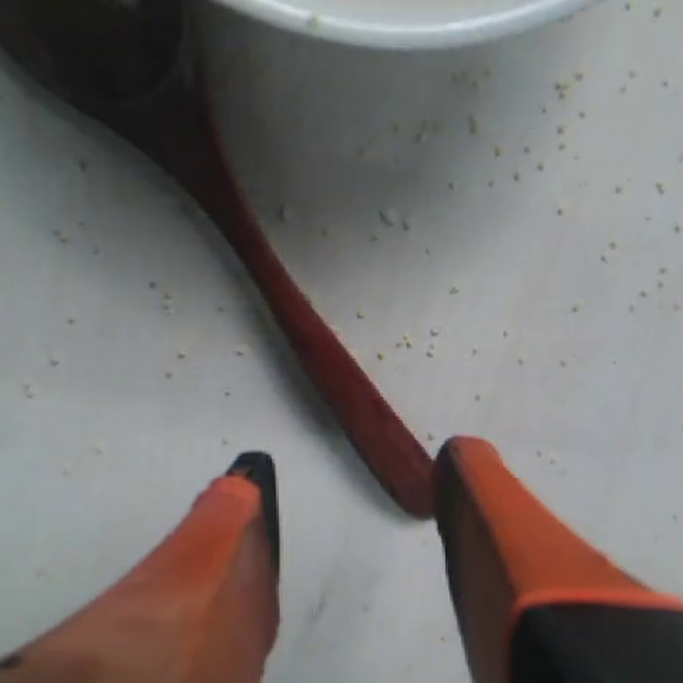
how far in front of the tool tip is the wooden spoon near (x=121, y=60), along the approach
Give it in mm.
About 50 mm along the axis.

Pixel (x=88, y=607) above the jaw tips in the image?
No.

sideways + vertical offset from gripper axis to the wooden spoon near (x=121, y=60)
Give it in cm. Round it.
It's 5 cm to the left and 7 cm up.

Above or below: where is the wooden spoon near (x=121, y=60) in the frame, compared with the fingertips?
The wooden spoon near (x=121, y=60) appears above the fingertips in the frame.

